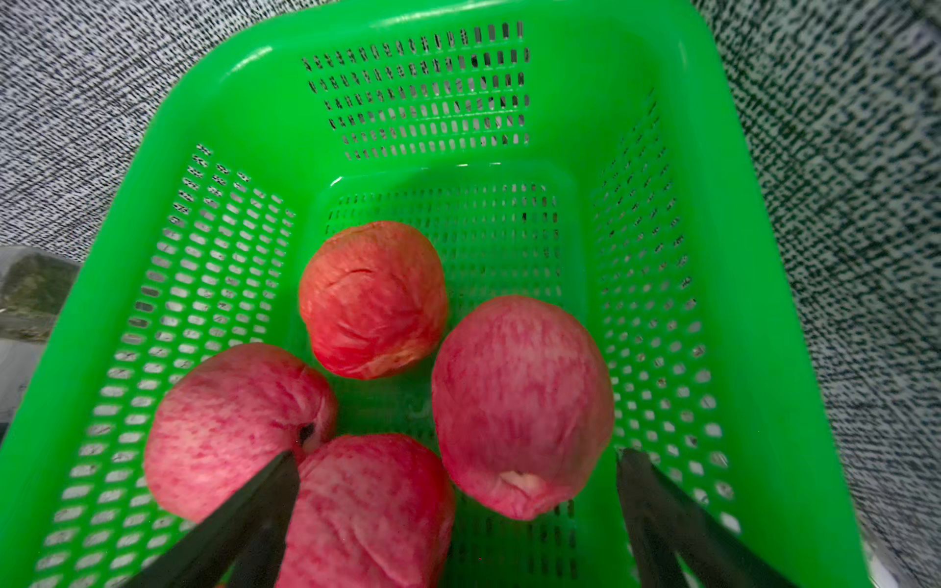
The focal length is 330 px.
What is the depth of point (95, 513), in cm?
13.5
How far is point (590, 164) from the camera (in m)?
0.197
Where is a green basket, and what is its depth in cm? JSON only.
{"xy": [407, 91], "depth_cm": 19.9}
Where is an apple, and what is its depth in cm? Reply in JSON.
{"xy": [519, 403], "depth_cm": 11.5}
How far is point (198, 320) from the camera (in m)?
0.181
